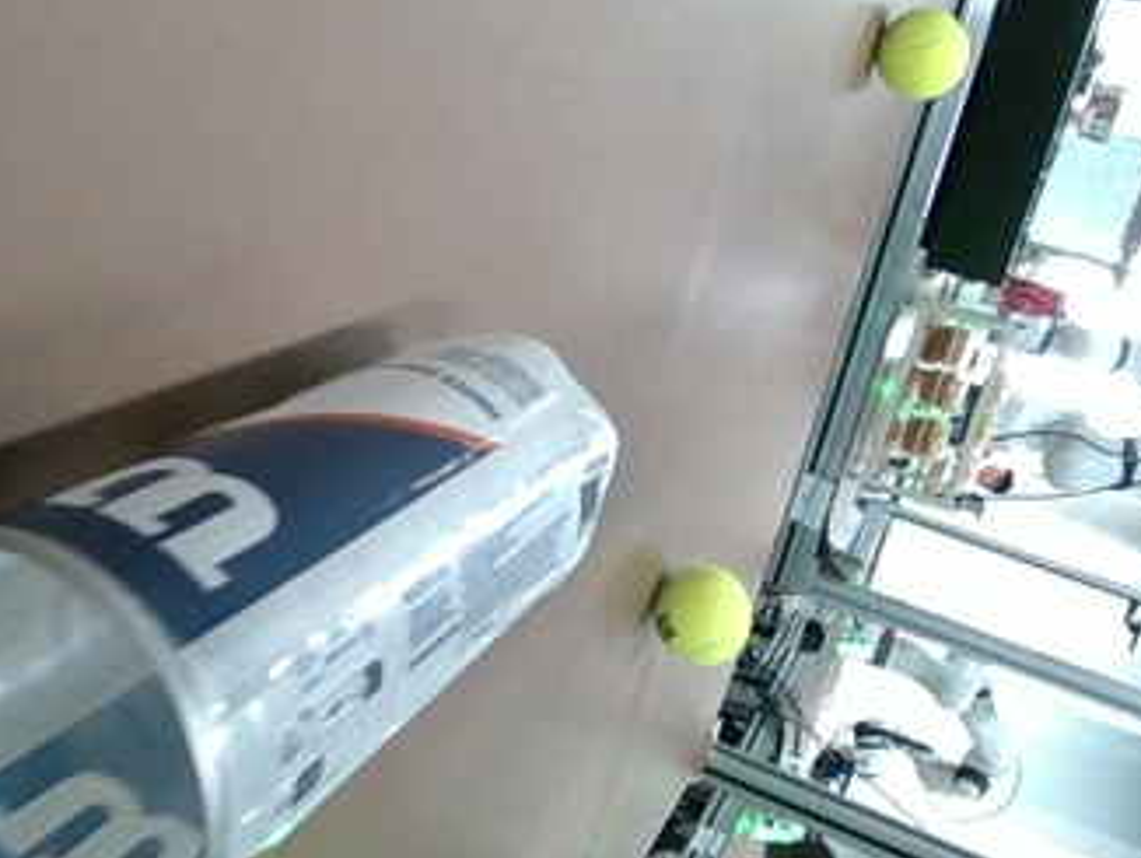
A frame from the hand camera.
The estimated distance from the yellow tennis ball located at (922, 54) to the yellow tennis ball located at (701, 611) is 44.5 cm.
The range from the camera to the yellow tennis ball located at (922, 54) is 100.3 cm.
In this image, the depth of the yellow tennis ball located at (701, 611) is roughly 92.3 cm.
